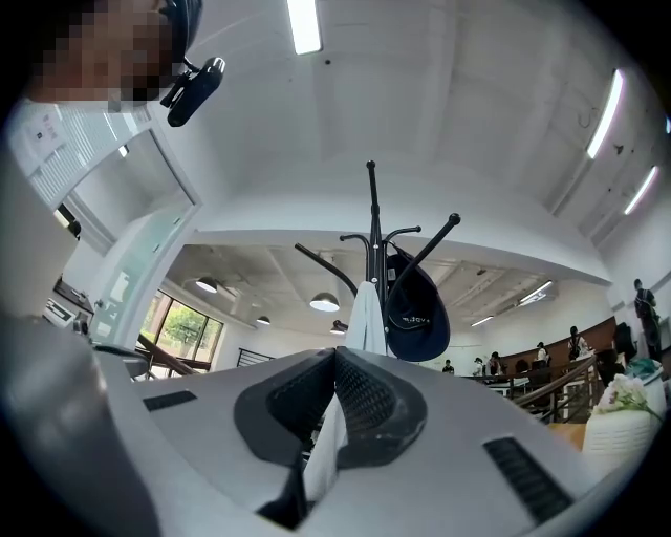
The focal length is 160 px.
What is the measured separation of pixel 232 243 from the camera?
139.0cm

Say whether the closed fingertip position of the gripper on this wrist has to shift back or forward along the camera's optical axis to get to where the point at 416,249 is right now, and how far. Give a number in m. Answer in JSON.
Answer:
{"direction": "forward", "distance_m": 1.041}

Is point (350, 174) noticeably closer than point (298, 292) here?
Yes

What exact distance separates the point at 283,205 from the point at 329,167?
2.939ft

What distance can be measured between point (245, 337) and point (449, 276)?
706.4 centimetres

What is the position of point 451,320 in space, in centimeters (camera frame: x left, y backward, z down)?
(-449.5, -527.7, 200.7)

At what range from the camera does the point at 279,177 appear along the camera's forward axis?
1.765 m

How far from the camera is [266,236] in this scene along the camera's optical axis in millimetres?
1264

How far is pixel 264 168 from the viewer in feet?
6.421

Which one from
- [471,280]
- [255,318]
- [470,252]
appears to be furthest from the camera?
[255,318]

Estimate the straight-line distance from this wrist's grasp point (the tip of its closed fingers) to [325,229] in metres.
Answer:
1.121

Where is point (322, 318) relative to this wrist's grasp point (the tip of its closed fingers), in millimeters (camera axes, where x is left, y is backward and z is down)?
(544, -5788, 1822)

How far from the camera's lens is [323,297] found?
2.529 metres

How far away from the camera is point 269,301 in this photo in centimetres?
548.3

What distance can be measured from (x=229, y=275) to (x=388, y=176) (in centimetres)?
476.3

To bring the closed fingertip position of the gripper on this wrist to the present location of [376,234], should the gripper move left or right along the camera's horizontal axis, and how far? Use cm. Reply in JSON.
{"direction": "right", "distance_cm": 10.8}

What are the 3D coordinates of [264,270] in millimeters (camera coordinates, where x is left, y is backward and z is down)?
(2053, -4284, 21)

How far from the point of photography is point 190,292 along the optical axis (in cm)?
344.6

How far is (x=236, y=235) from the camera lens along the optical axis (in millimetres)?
1290

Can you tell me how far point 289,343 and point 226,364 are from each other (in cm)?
250.2

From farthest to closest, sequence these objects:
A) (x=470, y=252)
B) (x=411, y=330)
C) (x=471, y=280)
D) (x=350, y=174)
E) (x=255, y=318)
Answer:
(x=255, y=318) > (x=471, y=280) > (x=350, y=174) > (x=470, y=252) > (x=411, y=330)

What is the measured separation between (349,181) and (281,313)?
5.527 meters

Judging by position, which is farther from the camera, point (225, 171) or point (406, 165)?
point (406, 165)

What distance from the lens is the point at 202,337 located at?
421.8cm

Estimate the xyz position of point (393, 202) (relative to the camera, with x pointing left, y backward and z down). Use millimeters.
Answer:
(-519, -1339, -606)

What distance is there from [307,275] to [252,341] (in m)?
3.573

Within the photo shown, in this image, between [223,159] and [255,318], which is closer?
[223,159]
